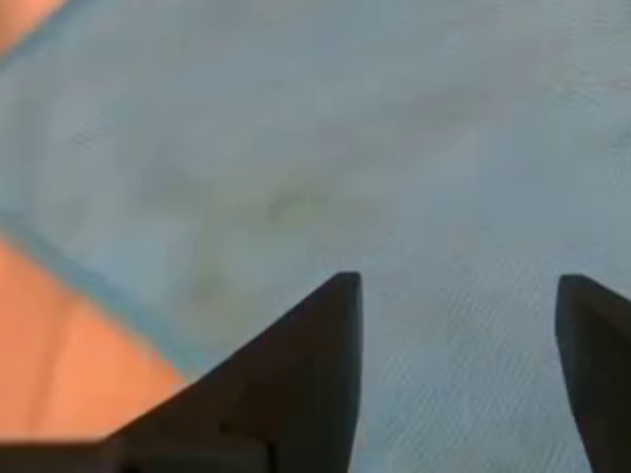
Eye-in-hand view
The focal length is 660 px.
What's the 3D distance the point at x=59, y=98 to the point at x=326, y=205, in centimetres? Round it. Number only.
9

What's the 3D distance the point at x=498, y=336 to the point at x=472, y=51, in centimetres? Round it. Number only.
8

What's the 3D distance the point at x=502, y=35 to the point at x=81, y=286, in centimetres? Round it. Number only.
13

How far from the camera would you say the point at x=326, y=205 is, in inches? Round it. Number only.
6

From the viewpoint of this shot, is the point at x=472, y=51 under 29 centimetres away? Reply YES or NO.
YES.

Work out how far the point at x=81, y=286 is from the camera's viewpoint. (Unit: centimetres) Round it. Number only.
18

